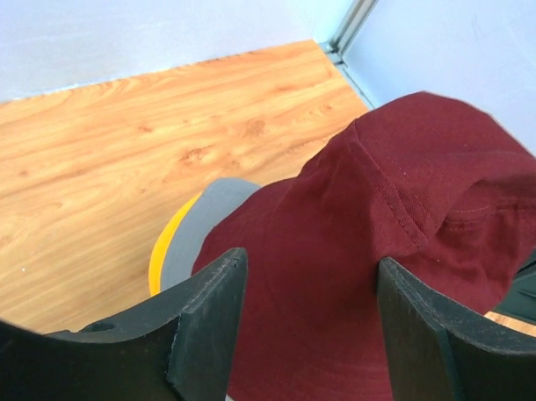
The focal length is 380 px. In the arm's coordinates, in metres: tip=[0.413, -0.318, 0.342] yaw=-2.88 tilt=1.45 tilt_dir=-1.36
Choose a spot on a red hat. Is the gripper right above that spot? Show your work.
Red hat: at (423, 190)
Where the gripper would land: (306, 266)
Gap right in the picture ≈ 0.033 m
Gap up in the picture ≈ 0.022 m
Picture right, in the arm's axes = (cos(yaw), sin(yaw)) = (cos(-2.88), sin(-2.88)) = (-0.966, -0.259)
Picture up, in the arm's axes = (-sin(yaw), cos(yaw)) = (0.259, -0.966)
Move = gap right × picture right + gap up × picture up = 0.033 × (-0.966, -0.259) + 0.022 × (0.259, -0.966) = (-0.026, -0.030) m
New position = tip + move = (0.413, -0.318) + (-0.026, -0.030) = (0.387, -0.348) m
Distance to move = √((-0.026)² + (-0.030)²) = 0.040 m
Lined up (within 0.02 m)? 0.040 ≥ 0.02, so no
